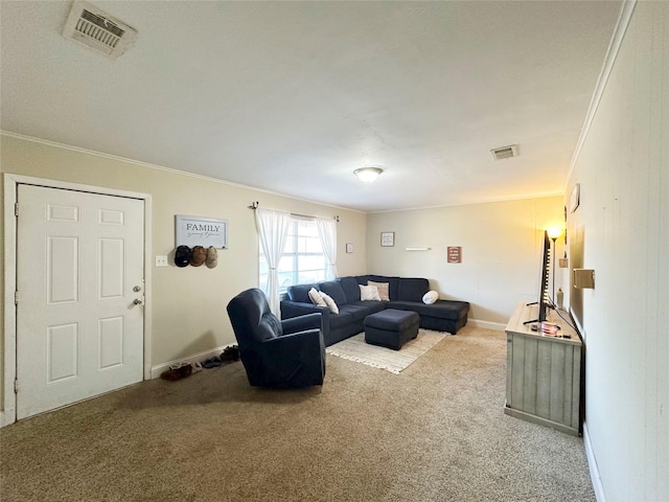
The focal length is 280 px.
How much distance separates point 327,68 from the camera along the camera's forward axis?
1483mm

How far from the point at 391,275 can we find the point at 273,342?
4110mm

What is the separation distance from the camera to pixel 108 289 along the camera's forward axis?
112 inches

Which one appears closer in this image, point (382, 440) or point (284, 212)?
point (382, 440)

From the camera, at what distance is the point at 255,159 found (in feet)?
9.64

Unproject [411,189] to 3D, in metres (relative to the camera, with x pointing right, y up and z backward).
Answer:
(1.18, 0.94, -4.30)

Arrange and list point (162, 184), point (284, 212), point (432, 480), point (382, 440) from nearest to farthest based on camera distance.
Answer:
point (432, 480), point (382, 440), point (162, 184), point (284, 212)

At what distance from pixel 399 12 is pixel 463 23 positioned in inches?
11.3

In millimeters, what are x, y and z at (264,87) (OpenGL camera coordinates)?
(-413, 971, -1662)

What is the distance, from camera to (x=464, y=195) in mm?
4629

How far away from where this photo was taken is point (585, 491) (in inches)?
65.7

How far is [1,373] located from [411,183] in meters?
4.58

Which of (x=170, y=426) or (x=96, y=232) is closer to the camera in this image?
(x=170, y=426)

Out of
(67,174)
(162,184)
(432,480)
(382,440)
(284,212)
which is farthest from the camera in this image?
(284,212)

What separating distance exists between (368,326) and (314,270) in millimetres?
1705

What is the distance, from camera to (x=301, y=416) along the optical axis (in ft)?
7.86

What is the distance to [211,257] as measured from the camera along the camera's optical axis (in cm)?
362

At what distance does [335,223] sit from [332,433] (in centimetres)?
412

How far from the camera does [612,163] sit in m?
1.42

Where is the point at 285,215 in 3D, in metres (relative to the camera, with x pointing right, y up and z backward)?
(-0.82, 0.59, -4.72)

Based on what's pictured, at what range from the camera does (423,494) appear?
5.38 feet

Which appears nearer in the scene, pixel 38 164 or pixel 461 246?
pixel 38 164

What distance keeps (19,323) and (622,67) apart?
4349 mm
